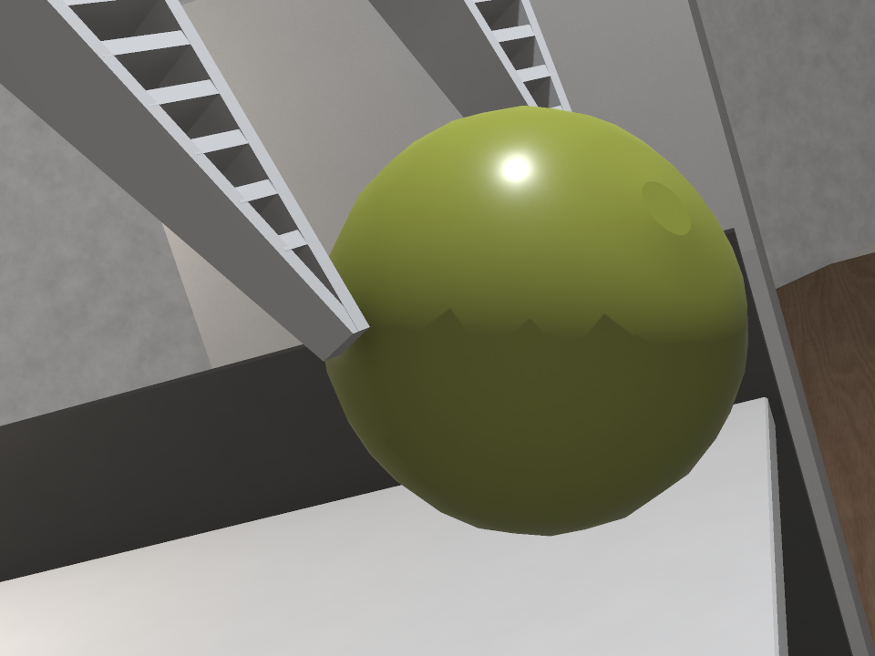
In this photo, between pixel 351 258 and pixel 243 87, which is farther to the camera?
pixel 243 87

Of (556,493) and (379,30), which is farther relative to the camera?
(379,30)

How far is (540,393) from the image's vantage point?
26.5cm

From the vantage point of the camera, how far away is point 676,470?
0.939ft

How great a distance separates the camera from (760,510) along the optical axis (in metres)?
1.073

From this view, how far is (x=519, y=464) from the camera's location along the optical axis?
0.891 feet

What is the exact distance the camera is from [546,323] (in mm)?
263

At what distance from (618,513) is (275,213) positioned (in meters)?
0.083

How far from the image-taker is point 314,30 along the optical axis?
1.405 metres

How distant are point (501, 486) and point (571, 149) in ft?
0.199

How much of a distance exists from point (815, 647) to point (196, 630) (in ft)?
1.791

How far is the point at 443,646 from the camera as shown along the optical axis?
101.1 centimetres

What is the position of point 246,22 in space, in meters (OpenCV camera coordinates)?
(-0.171, -0.275, 1.415)

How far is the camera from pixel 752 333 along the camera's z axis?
1320 mm

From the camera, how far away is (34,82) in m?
0.271

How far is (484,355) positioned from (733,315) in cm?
5.1

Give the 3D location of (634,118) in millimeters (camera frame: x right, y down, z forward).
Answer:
(172, -182, 1370)

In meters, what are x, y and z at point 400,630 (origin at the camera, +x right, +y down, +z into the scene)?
(-0.025, 0.204, 1.063)

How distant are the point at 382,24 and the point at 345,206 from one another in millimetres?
168

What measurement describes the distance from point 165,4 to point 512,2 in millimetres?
106
